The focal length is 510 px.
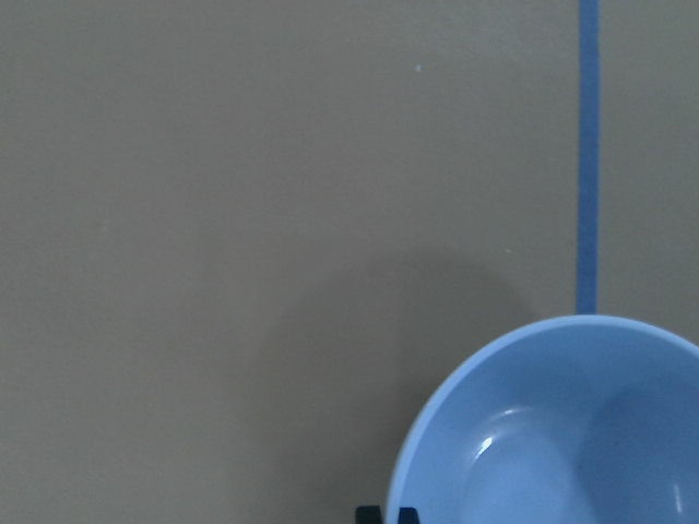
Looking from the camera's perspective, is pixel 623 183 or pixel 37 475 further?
pixel 623 183

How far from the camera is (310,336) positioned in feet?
0.650

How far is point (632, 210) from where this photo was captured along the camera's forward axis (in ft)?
0.749

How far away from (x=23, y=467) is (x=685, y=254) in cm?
28.6

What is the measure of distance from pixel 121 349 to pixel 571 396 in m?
0.169

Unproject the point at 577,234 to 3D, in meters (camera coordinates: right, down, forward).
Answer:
(0.100, -0.013, 0.222)

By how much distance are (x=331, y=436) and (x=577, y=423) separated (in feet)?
0.313

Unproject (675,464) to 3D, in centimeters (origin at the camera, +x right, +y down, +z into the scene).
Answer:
(11.8, 7.3, 18.3)

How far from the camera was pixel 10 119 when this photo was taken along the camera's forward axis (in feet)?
0.594

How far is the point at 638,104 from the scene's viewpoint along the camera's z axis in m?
0.231

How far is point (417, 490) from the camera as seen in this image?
0.600 feet

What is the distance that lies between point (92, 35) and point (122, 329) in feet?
0.359

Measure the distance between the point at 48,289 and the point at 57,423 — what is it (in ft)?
0.156

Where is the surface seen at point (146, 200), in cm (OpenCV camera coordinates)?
(-7.5, -2.4, 18.9)

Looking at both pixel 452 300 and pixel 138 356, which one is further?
pixel 452 300

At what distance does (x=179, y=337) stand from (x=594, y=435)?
0.162 m

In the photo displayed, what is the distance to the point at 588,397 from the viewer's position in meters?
0.191

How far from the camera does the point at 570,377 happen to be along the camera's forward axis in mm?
188

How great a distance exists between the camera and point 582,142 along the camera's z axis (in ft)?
0.738

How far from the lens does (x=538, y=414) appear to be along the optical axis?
19.7cm

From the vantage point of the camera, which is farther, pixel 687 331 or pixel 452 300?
pixel 687 331
